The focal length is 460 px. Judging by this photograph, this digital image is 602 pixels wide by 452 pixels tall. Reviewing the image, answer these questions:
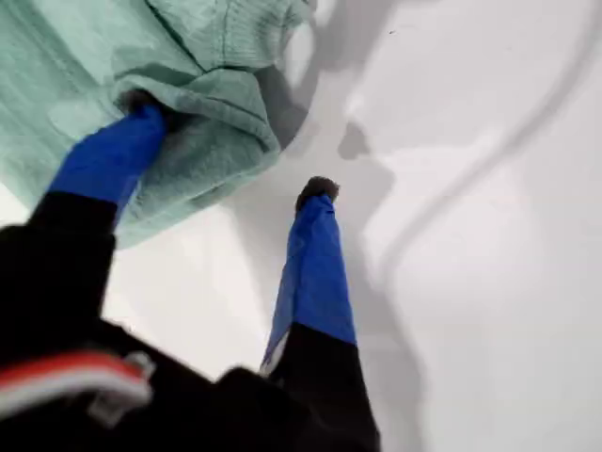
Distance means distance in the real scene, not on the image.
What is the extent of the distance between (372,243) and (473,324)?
2.20 inches

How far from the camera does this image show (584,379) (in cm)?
19.0

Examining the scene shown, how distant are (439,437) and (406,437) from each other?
0.016m

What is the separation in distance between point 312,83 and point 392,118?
33mm

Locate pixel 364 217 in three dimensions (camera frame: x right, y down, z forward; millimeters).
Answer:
(27, -4, 186)

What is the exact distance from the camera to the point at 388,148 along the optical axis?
0.175 m

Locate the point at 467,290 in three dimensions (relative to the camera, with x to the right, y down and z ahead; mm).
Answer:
(70, 26, 190)

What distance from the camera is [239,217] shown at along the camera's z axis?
0.204 m

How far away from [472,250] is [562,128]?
0.054m

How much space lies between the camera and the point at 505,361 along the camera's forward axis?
0.652 ft

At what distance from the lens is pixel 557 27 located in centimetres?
14.6

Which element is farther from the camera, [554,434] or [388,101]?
[554,434]

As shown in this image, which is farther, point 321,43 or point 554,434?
point 554,434

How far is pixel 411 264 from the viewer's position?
0.190 metres

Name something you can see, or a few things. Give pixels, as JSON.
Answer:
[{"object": "tshirt", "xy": [189, 56]}]

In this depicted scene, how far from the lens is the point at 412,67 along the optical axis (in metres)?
0.162

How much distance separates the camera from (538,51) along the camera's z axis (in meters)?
0.150

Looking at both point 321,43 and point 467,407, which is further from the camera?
point 467,407
